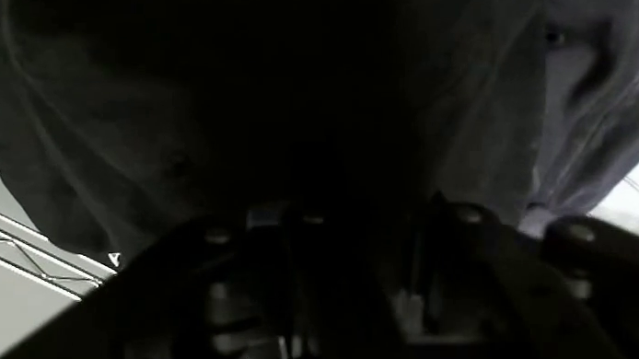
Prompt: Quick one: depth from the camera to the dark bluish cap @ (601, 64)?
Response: approx. 0.210 meters

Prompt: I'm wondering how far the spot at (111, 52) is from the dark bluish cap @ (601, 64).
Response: approx. 0.144 meters

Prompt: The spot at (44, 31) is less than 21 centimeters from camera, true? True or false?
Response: true

